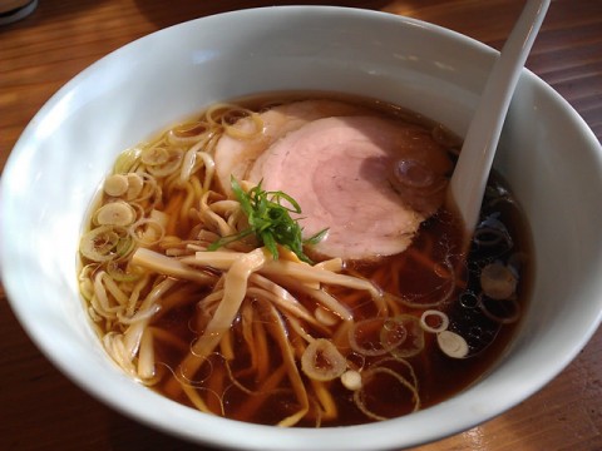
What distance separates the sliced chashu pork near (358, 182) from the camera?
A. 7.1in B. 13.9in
B
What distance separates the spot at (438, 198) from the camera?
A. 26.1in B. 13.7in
B
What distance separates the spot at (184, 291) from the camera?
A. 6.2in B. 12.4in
B
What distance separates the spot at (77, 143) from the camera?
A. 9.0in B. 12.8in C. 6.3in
B
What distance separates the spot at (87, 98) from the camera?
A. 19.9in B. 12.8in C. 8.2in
B
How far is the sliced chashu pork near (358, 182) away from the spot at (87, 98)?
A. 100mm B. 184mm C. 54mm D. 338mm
A
